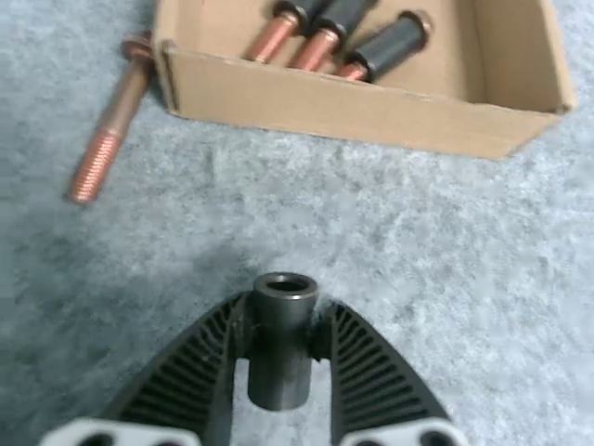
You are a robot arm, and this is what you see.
<question>Tell me the distance from the viewpoint to the point at (316,372). Tell me briefly.</question>
<answer>About 14.5 cm from the camera.</answer>
<question>Which is at a greater distance from the camera, the cardboard box at pixel (353,103) or the black sleeve at pixel (280,339)? Answer in a sentence.</question>
<answer>The cardboard box is deeper.</answer>
<question>Is the point at (120,312) nearer the camera than the point at (530,299), or is it the reverse? Tell me briefly.</question>
<answer>Going with the point at (120,312).</answer>
<question>Which lies at the greater depth: the point at (251,284) or the point at (503,228)? Answer in a sentence.</question>
<answer>That would be the point at (503,228).</answer>
<question>Distance, the cardboard box at pixel (353,103) to the black sleeve at pixel (280,339)? Tell me briefly.</question>
<answer>9.3 cm</answer>
<question>Compute the depth of the point at (71,139) in camera coordinates. Tell me briefly.</question>
<answer>Roughly 16.0 cm.</answer>
<question>If I drew a straight line from the point at (503,228) to the point at (468,336), how long would it be? Answer in a sentence.</question>
<answer>It's about 5.3 cm.</answer>
<question>Give me the direct distance from the point at (530,299) to the point at (120,312). Tell me briefly.</question>
<answer>Looks like 15.7 cm.</answer>
